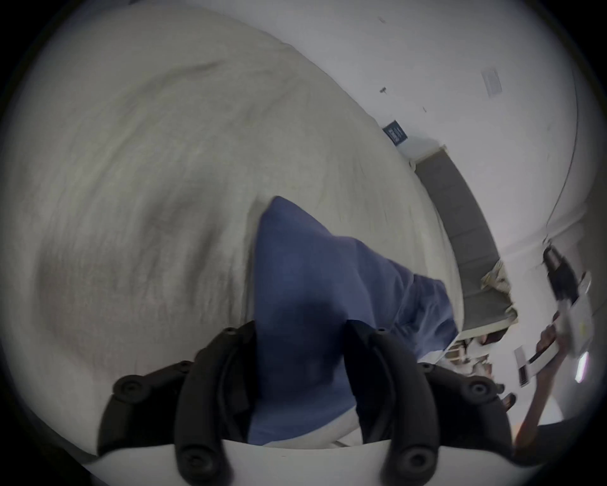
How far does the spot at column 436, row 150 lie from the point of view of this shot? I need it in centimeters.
94cm
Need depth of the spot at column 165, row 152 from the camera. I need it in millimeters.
87mm
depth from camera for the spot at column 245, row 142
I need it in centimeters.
14cm
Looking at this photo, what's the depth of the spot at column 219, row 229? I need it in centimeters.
10cm
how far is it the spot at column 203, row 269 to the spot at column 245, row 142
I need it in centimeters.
11cm
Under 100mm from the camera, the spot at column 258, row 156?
no
